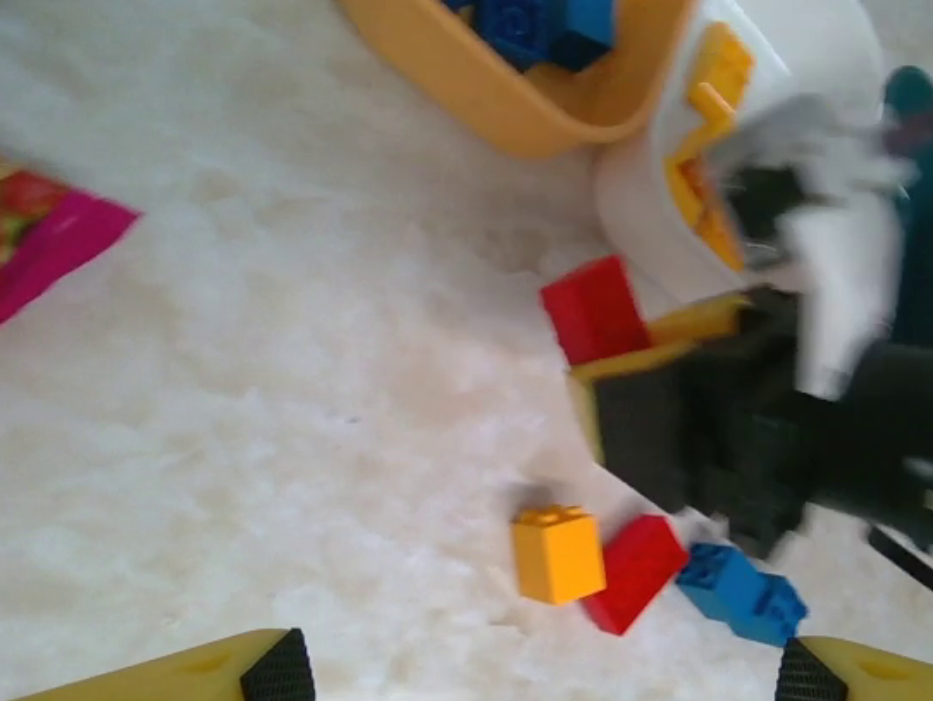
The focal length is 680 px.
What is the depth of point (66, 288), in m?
0.244
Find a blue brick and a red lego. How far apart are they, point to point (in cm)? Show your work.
Blue brick: pixel (587, 43), depth ≈ 35.0 cm
Red lego: pixel (644, 555), depth ≈ 36.8 cm
Difference across the image ≈ 27.1 cm
Depth difference = 36.8 - 35.0 = 1.8 cm
Total distance = √(difference across the image² + depth difference²) = √(27.1² + 1.8²) = 27.2 cm
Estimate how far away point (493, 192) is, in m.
0.351
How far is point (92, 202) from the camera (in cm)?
23.1
